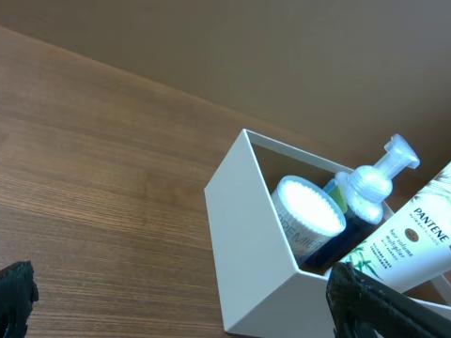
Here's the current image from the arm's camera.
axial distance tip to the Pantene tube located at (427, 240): 13.4 centimeters.
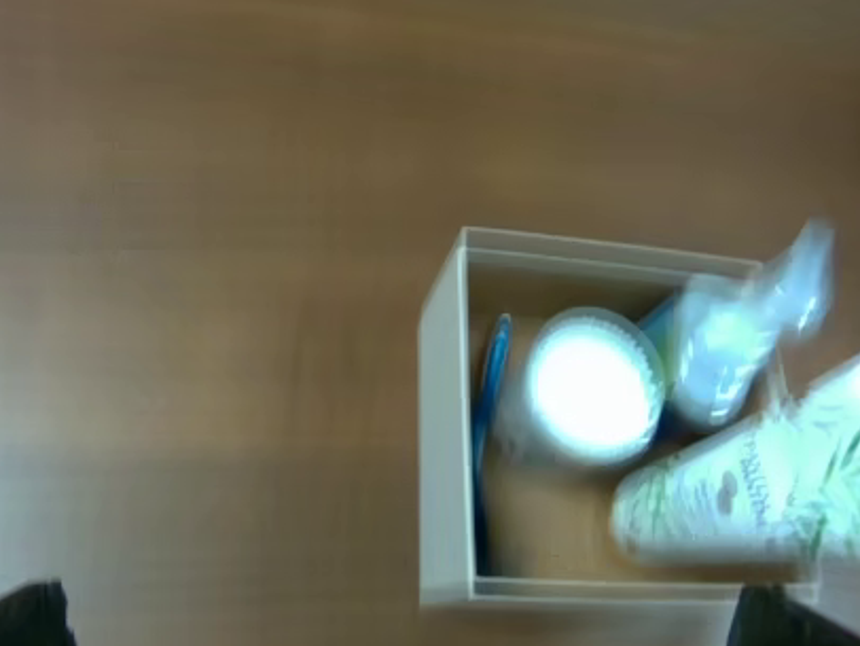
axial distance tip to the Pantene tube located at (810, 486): 17.1 centimeters.
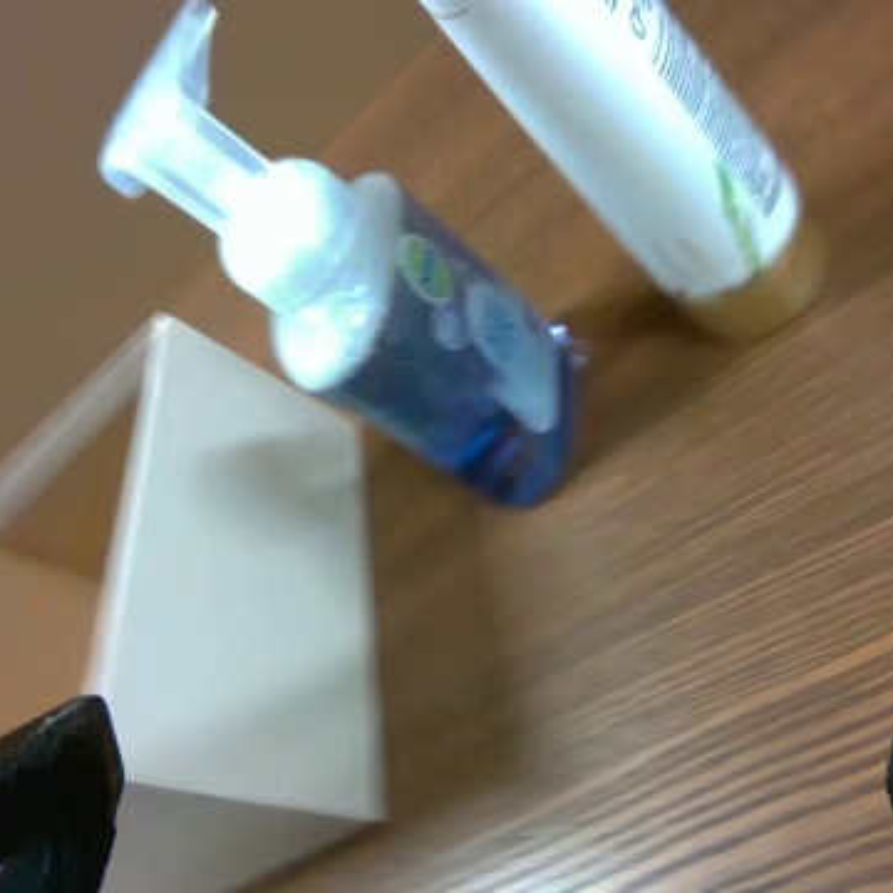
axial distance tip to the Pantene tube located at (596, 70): 13.7 centimeters.
